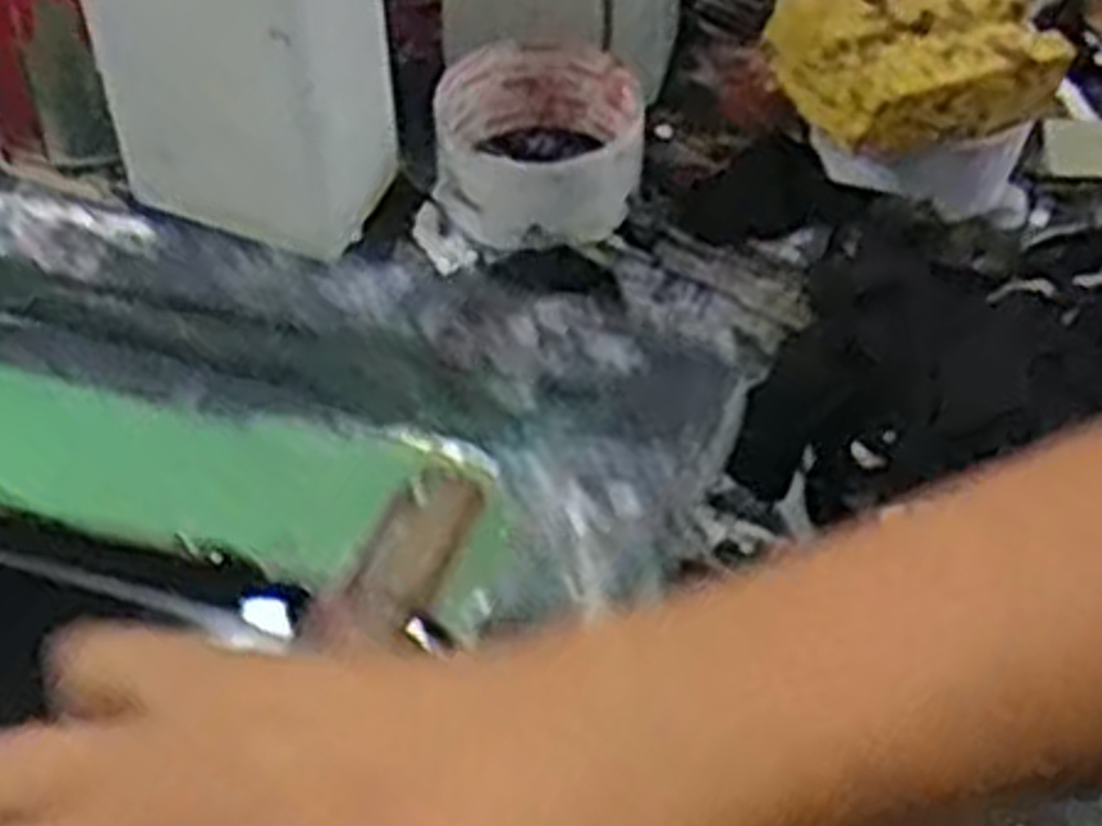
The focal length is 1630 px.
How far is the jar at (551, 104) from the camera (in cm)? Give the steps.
Opposite edges: (434, 147), (643, 147)
Real size: about 8.3 cm
Apparent size = 643 - 434 = 209 px
Depth = focal length * real size / apparent size = 1630 * 8.3 / 209 = 64.7 cm
